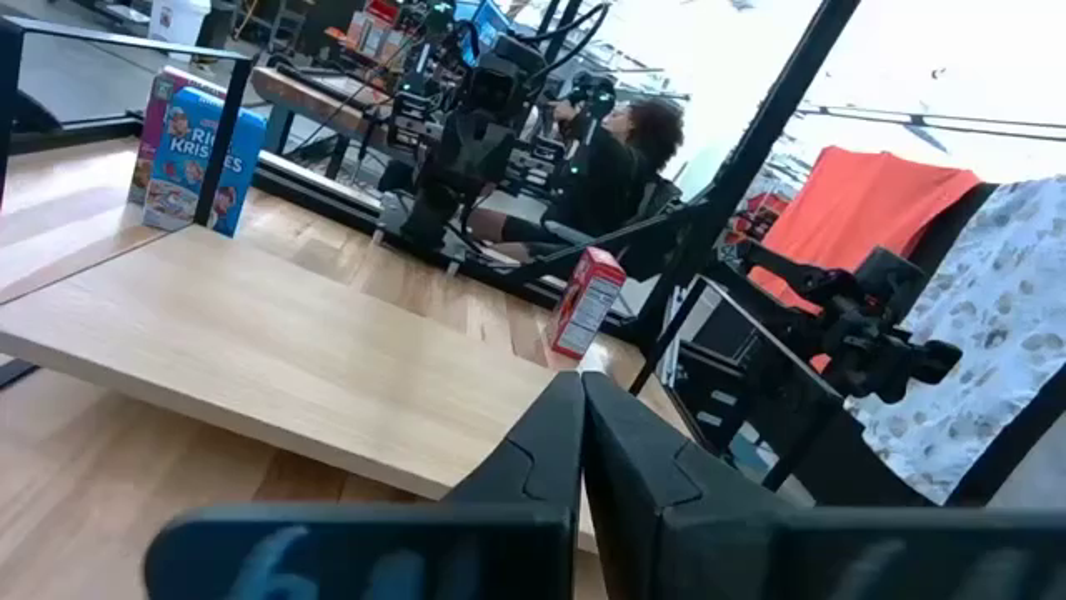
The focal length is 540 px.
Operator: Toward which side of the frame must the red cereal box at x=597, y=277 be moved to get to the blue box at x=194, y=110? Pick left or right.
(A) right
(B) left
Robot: B
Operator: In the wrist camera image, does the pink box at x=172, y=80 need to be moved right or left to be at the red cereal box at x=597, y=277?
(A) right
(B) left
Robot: A
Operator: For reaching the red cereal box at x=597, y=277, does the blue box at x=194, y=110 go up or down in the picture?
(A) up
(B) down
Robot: B
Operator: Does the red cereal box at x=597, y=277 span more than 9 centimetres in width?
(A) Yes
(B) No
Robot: B
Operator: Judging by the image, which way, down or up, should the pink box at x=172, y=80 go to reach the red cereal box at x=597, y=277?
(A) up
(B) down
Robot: B
